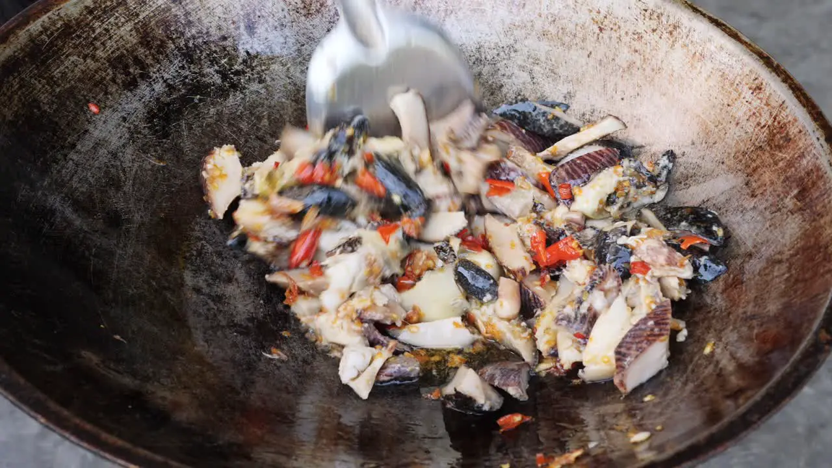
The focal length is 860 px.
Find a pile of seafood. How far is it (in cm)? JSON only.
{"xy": [472, 246], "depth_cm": 50.4}
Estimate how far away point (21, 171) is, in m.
0.458
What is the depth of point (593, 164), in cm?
49.3
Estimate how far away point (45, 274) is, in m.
0.432
